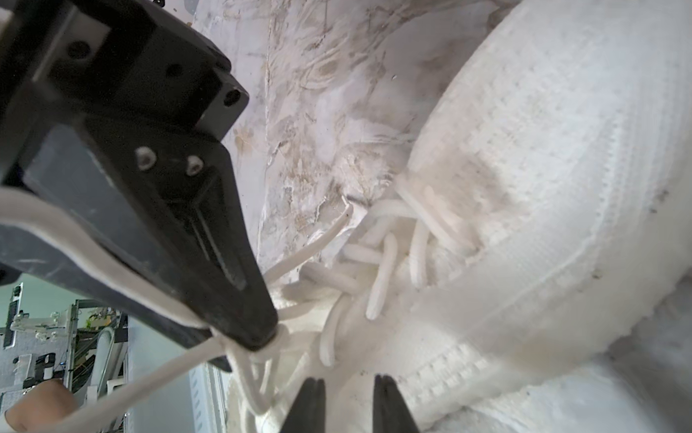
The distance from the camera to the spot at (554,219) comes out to 8.6 cm.
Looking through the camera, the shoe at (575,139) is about 8.5 cm away.
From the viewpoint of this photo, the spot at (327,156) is 23.5 cm away.
